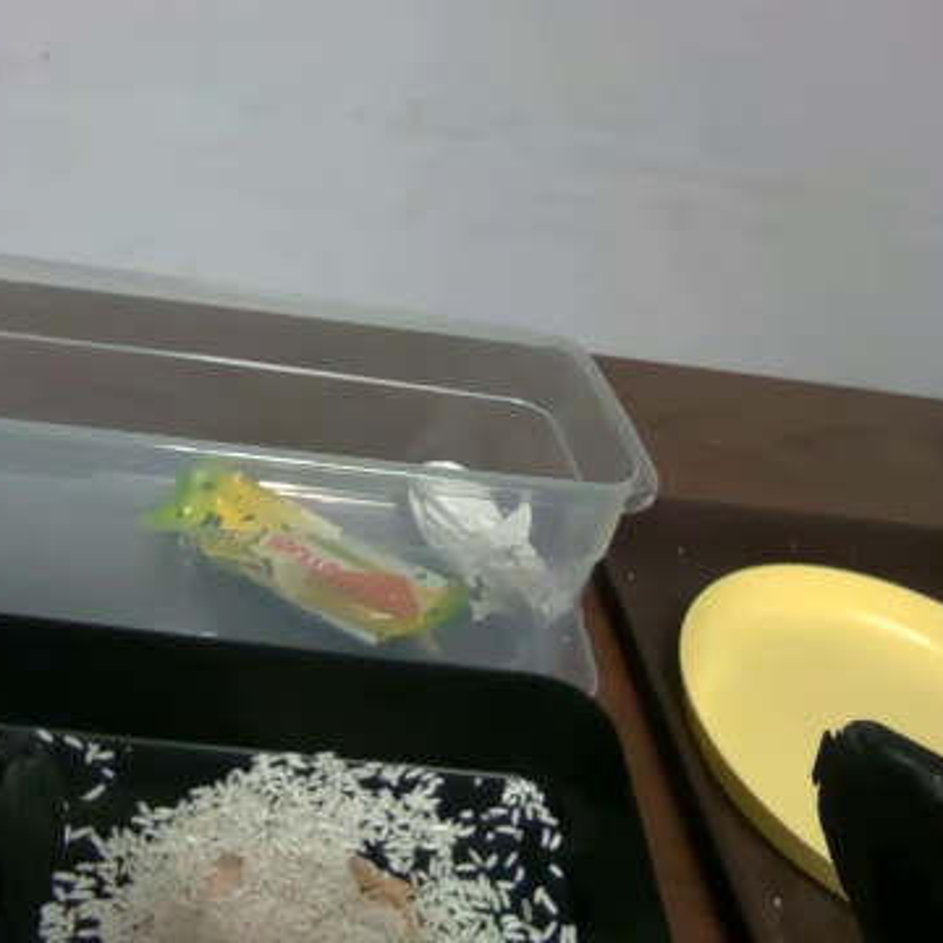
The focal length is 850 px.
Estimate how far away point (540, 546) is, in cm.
28.3
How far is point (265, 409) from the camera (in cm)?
37.9
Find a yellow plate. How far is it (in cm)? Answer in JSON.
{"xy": [821, 650], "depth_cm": 37.8}
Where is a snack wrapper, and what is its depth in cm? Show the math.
Pixel: (378, 598)
Opposite edges: (177, 492), (433, 625)
Span in pixels = sqrt((433 - 177)^2 + (625 - 492)^2) = 288 px
True span ≈ 9.9 cm
Distance from the camera = focal length * true span / span in pixels = 850 * 9.9 / 288 = 29.2 cm
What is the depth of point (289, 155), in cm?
54.2
